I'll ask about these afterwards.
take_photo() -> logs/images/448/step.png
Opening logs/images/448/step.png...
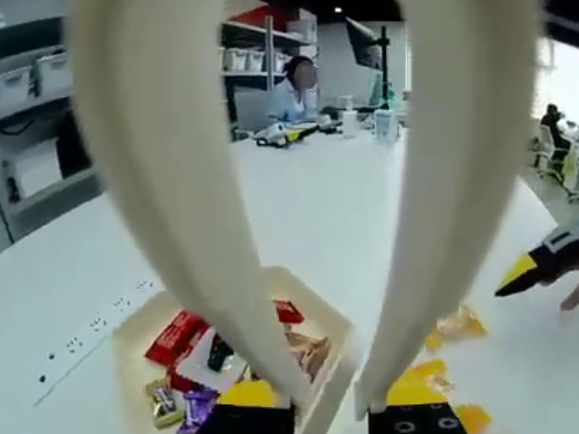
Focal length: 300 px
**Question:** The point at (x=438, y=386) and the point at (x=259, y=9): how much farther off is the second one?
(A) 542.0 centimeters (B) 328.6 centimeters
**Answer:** B

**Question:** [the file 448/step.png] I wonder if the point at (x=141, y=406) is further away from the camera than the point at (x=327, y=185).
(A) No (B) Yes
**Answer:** A

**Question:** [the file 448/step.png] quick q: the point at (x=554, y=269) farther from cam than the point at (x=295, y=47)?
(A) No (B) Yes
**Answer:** A

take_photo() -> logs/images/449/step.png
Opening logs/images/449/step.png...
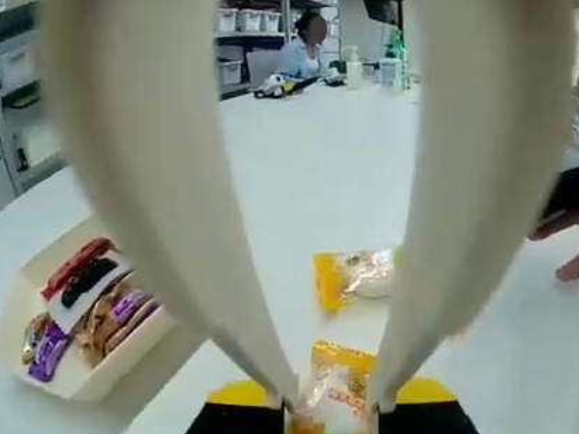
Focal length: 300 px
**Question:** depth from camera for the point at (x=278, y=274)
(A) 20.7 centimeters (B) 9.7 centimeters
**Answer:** A

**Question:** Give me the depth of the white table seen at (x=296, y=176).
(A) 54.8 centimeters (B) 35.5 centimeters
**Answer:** B

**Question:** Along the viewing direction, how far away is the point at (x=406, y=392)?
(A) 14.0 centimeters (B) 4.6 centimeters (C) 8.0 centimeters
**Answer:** C

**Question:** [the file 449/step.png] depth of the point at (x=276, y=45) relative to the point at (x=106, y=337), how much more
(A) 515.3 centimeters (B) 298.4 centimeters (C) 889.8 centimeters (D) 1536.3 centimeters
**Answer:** B

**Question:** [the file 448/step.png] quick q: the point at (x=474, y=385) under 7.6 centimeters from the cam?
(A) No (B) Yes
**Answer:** A

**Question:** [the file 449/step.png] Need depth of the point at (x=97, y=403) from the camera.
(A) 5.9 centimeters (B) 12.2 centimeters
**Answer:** B

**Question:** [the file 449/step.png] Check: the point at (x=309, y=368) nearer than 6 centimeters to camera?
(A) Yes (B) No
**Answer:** B

